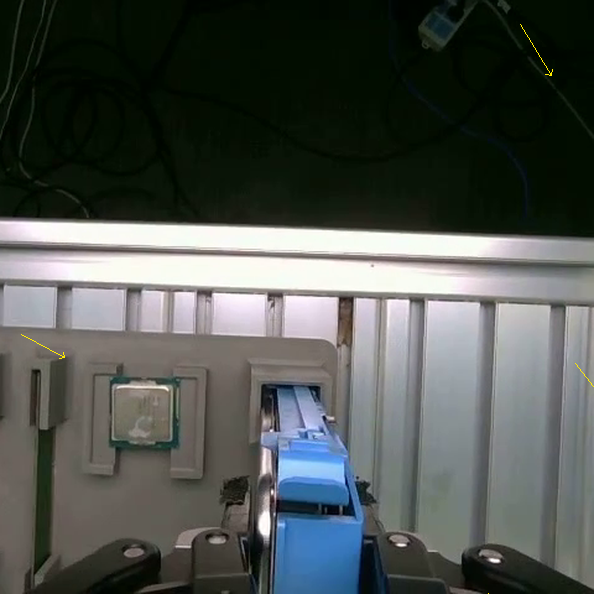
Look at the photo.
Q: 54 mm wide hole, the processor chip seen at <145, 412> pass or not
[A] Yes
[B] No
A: [A] Yes
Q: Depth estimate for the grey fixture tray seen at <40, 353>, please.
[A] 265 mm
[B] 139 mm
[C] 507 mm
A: [A] 265 mm
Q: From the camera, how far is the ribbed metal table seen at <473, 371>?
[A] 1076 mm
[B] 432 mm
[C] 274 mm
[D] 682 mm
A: [C] 274 mm
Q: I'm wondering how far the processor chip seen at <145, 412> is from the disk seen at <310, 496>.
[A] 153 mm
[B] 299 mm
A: [A] 153 mm
